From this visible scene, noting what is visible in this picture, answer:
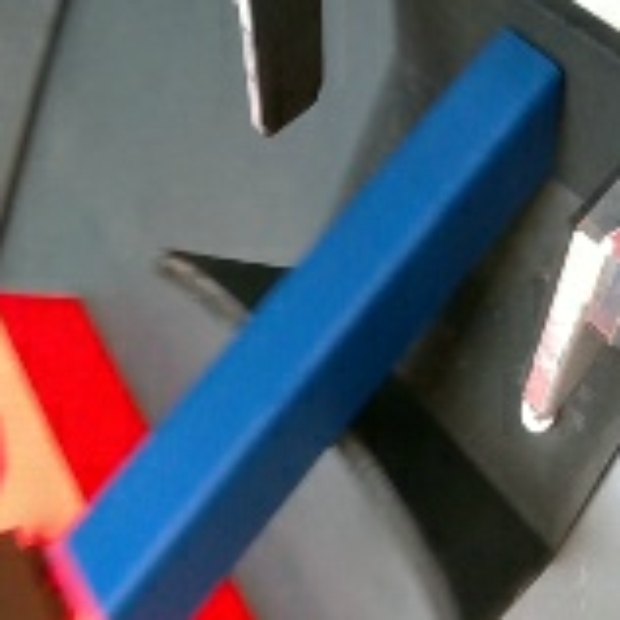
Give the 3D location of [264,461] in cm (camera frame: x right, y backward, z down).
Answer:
(-1.0, -14.4, 2.7)

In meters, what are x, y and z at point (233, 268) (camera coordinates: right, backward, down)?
(-0.025, -0.205, -0.010)

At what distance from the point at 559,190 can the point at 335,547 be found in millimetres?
131

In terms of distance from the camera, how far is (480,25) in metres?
0.180

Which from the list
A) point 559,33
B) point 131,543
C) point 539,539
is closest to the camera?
point 131,543

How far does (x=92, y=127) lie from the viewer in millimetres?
344

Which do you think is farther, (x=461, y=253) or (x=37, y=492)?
(x=37, y=492)

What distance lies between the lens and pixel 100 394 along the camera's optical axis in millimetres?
308

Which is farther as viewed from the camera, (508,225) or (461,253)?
(508,225)

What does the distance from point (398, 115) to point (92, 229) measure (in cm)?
19.3

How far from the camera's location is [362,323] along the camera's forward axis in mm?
147

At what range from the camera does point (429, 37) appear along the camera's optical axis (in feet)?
0.661

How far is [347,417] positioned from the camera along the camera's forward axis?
0.162m

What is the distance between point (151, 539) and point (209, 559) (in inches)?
0.67

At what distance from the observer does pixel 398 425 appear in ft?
0.612

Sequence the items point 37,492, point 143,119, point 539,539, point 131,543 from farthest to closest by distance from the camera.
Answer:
1. point 143,119
2. point 37,492
3. point 539,539
4. point 131,543

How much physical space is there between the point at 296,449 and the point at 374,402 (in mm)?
46

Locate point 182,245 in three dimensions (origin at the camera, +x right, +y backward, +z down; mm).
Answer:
(-60, -298, -23)

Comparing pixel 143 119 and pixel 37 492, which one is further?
pixel 143 119

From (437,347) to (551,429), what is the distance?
0.043 m

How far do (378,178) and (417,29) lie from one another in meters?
0.067

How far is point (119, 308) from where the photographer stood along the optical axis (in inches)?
12.85

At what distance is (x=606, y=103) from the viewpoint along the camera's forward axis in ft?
0.509
